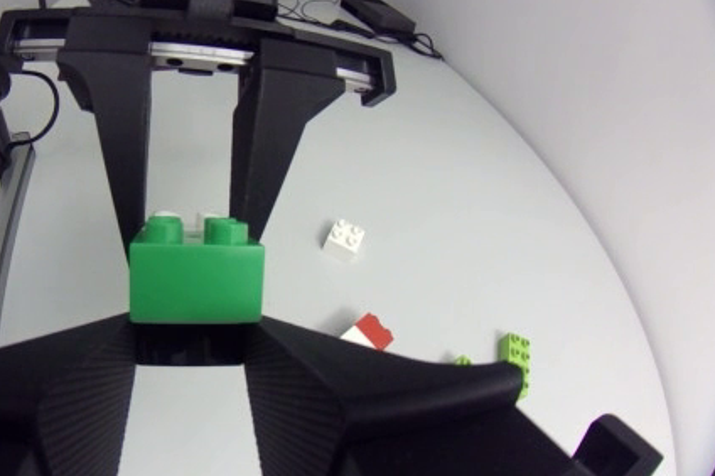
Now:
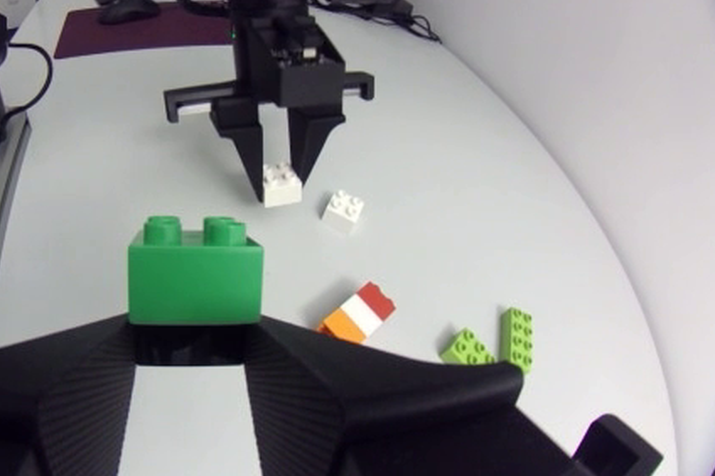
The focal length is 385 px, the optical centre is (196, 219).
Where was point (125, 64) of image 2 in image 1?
hidden
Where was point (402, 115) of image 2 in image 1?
[403, 137]
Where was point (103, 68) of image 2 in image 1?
hidden
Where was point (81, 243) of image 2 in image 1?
[85, 273]
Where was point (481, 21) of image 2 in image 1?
[483, 37]
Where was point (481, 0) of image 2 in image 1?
[483, 17]
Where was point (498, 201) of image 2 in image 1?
[498, 224]
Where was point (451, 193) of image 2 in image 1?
[451, 217]
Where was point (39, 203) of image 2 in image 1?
[43, 231]
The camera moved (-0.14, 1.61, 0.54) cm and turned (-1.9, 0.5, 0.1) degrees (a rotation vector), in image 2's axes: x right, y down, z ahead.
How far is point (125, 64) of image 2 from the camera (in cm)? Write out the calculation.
Same point in image 1: hidden, so can't triangulate
Depth by eye ≈ 54.3 cm
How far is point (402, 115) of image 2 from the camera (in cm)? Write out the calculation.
Same point in image 1: (403, 137)
Lens distortion: too large to triangulate
Depth by eye ≈ 49.5 cm
